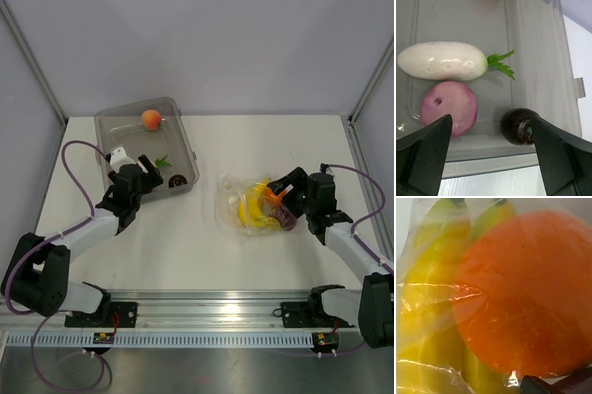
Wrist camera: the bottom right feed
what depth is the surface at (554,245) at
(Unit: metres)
0.156m
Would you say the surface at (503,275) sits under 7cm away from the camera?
no
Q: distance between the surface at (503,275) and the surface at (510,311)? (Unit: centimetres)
1.4cm
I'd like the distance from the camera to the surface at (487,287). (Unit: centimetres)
15.8cm
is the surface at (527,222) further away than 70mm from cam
yes
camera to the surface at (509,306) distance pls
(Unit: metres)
0.154m
